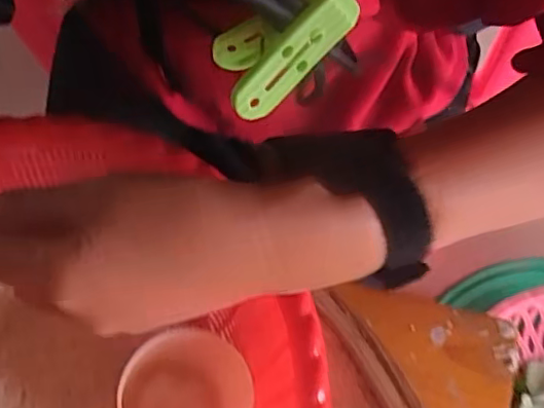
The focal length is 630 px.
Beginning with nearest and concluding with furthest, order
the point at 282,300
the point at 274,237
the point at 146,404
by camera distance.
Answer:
the point at 274,237, the point at 282,300, the point at 146,404

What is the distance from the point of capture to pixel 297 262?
0.850 ft

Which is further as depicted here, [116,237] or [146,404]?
[146,404]

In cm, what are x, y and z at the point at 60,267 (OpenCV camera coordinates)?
(-8.5, 2.6, 26.2)

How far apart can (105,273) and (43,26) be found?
0.48 meters

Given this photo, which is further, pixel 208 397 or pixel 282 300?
pixel 208 397

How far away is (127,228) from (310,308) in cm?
14.5

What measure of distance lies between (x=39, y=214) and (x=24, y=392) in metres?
0.21

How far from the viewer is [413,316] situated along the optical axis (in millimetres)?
479

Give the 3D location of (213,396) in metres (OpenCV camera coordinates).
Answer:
(-0.040, 0.133, 0.447)

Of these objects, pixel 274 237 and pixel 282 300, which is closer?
pixel 274 237

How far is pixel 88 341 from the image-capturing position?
44.6cm

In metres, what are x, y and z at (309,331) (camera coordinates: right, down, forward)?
(0.021, 0.073, 0.362)

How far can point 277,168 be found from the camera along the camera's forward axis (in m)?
0.32

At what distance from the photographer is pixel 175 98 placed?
1.703 feet

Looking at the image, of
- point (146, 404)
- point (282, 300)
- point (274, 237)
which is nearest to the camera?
point (274, 237)

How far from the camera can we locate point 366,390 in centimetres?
45.3

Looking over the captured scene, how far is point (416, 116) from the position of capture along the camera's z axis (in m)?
0.50

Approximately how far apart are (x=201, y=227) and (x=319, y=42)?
0.293 feet

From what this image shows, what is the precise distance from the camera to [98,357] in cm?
44.2

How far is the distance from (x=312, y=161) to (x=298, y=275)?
0.251 ft

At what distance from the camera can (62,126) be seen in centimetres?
42.9

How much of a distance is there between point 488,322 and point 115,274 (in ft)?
1.04
